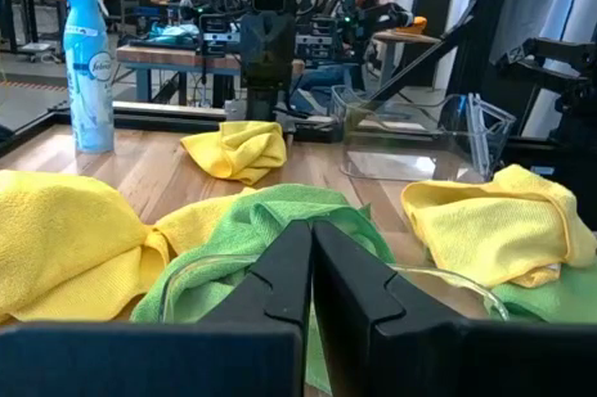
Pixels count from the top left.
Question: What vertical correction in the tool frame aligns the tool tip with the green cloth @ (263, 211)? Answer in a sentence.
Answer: The up/down move of the end effector in its own frame that lines it up with the green cloth @ (263, 211) is 9.9cm down.

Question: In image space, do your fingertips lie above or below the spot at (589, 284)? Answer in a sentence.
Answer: The fingertips appear above the spot at (589, 284) in the image.

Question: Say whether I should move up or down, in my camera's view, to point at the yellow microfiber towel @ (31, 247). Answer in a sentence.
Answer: To face the yellow microfiber towel @ (31, 247) head-on, the arm should shift in its camera frame down.

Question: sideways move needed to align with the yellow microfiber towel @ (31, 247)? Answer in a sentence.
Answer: The left/right gap between the gripper fingers and the yellow microfiber towel @ (31, 247) measures 18.9cm to the left.

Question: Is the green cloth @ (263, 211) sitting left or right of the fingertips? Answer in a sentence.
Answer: From the hand's current position, the green cloth @ (263, 211) is to the left.

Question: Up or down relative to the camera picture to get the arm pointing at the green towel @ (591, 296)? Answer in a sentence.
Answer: To line up on the green towel @ (591, 296), the camera view shows the gripper should go down.

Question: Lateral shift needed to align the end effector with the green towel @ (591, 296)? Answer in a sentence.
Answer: With respect to the gripper tips, the lateral displacement of the green towel @ (591, 296) is 26.4cm to the right.

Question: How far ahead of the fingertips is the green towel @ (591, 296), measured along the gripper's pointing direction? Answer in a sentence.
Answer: The approach-axis offset between the TCP and the green towel @ (591, 296) is 20.4cm.

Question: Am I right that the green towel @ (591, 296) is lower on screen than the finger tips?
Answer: Yes.

